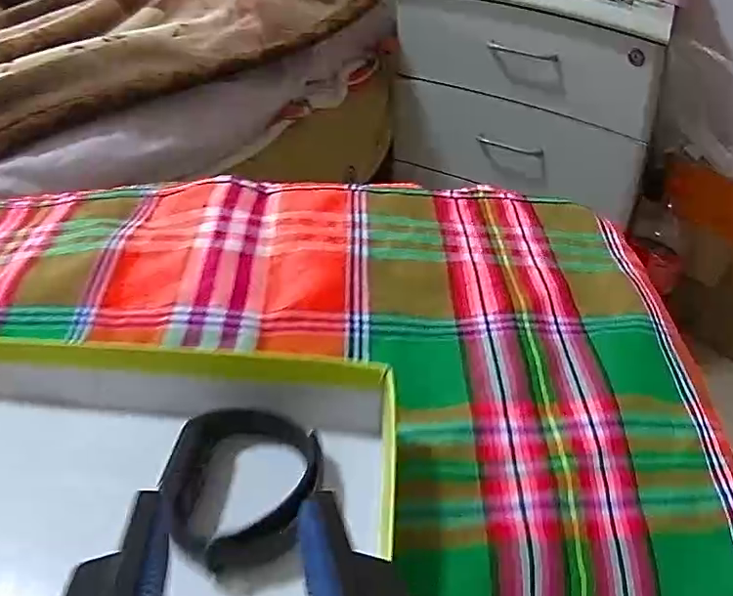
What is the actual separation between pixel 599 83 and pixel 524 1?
0.14 meters

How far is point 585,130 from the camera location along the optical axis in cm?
77.6

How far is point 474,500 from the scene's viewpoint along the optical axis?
0.695 ft

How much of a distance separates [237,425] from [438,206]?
8.31 inches

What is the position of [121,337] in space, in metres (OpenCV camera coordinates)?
(-0.116, 0.018, 0.270)

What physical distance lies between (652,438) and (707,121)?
0.89m

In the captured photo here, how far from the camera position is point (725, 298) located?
3.206ft

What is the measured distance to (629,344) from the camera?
0.28m

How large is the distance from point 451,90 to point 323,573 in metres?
0.84

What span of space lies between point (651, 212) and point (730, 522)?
856 mm

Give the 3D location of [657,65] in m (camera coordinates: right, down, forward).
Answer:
(0.391, -0.302, 0.679)

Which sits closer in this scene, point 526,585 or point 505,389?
point 526,585

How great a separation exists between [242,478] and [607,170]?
740 mm

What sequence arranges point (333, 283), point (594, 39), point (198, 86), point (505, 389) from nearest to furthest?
point (505, 389)
point (333, 283)
point (198, 86)
point (594, 39)

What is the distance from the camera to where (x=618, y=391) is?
254mm

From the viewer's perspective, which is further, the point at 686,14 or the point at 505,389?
the point at 686,14

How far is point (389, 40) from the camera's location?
0.94m

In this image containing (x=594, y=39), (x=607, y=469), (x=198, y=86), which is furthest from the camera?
(x=594, y=39)

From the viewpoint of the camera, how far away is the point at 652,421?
24.2 centimetres

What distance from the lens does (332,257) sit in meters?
0.32

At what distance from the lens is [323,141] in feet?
2.76

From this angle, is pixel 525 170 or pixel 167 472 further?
pixel 525 170

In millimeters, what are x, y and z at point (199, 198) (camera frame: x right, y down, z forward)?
(-99, -61, 353)
